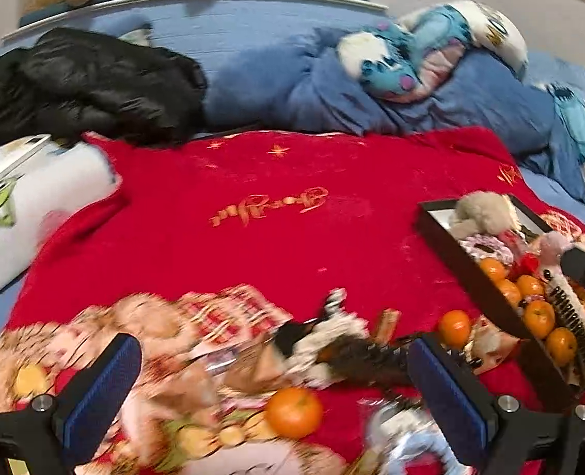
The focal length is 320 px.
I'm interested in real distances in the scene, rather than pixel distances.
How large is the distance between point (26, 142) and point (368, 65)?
0.757m

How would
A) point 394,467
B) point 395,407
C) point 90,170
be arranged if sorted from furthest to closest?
point 90,170
point 395,407
point 394,467

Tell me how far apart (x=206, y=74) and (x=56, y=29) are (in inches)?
25.13

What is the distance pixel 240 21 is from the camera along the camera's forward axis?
3.229ft

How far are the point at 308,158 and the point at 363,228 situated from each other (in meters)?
0.220

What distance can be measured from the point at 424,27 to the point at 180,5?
0.856 meters

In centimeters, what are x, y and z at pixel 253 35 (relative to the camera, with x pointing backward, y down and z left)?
(-102.5, -77.5, 13.9)

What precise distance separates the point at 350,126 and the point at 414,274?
0.455 m

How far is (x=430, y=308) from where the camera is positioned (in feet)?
0.985

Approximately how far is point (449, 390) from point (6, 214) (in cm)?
43.4

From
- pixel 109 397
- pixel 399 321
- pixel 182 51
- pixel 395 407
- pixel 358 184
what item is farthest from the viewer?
pixel 182 51

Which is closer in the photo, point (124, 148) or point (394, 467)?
point (394, 467)

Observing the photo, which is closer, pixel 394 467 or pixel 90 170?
pixel 394 467

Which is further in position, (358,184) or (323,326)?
(358,184)

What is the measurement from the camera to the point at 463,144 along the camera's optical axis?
0.638 m

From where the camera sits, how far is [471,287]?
31.1cm

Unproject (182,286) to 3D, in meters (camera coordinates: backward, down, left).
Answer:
(-0.304, 0.050, 0.111)

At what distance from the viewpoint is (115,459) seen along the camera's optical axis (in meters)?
0.151

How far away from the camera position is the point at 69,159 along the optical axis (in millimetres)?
357

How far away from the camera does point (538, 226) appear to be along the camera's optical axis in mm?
389

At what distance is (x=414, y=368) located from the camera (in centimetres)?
10.2

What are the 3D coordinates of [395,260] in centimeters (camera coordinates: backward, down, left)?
(-36.0, 2.7, -12.2)

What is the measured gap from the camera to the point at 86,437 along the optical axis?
0.192 feet
